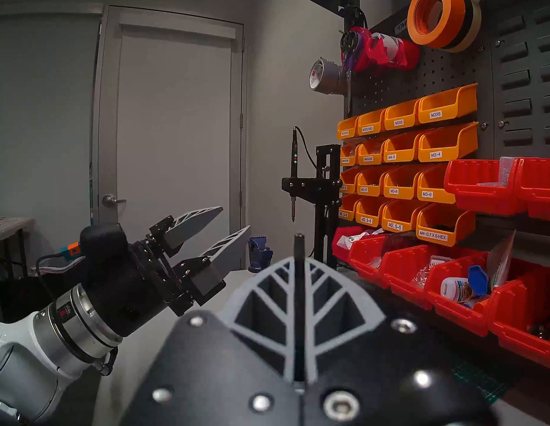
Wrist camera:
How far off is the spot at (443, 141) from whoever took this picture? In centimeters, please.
53.5 cm

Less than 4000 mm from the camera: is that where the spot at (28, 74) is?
Yes

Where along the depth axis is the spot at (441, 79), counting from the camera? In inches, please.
21.6 in

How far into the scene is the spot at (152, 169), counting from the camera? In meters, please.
2.179 m

